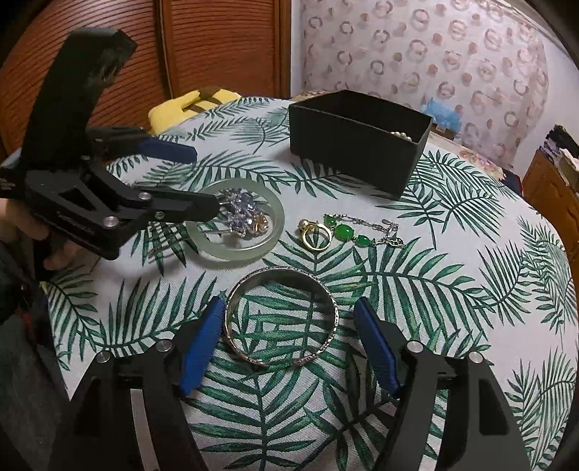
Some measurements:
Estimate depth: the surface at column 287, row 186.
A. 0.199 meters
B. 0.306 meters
A

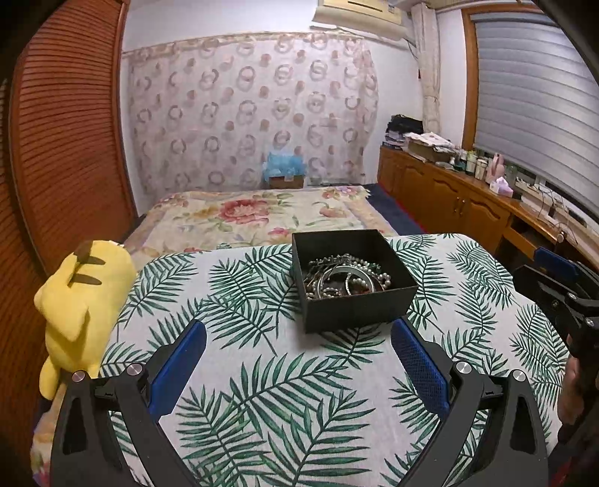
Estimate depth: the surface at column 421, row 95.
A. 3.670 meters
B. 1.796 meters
B

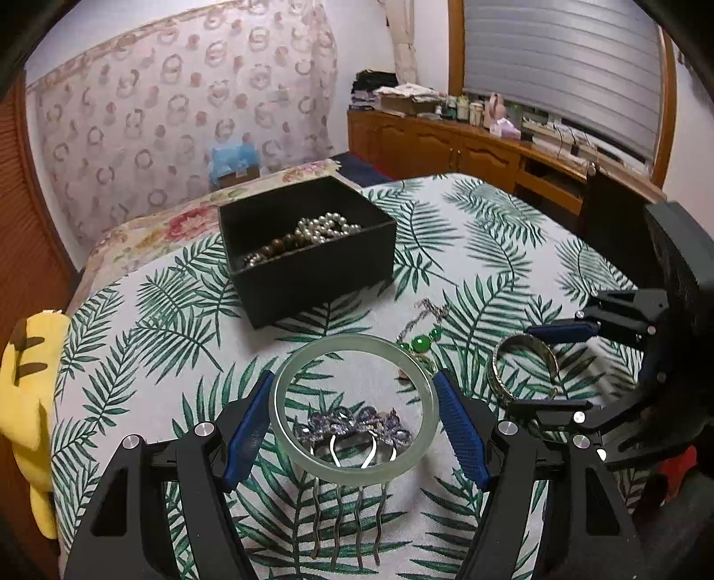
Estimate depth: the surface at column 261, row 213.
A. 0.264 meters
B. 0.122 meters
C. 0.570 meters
A

